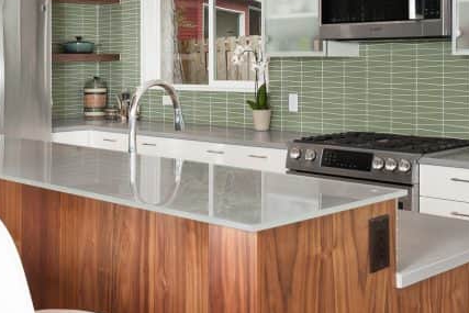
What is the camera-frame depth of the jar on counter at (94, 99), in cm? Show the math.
Opposite edges: (96, 75), (96, 118)
Physical span across the line of sight ~ 31.7 cm
Span in the image = 118 - 75 = 43 px
Focal length ~ 810 px
Depth = focal length * physical span / span in the image = 810 * 31.7 / 43 = 597.1 cm
